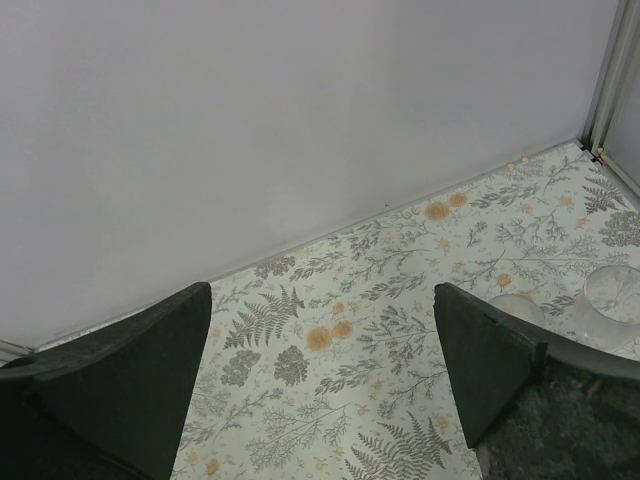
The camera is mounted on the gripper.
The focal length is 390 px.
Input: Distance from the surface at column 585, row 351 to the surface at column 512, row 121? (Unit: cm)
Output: Around 61.3 cm, point to point.
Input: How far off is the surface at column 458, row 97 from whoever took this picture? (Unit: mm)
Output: Somewhere near 550 mm.
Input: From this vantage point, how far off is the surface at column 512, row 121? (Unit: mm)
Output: Approximately 606 mm.
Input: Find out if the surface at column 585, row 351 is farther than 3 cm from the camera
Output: yep
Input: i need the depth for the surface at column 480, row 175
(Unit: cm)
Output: I'd estimate 67.7 cm.
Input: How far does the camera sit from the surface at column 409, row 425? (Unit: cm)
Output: It's about 50.9 cm away.
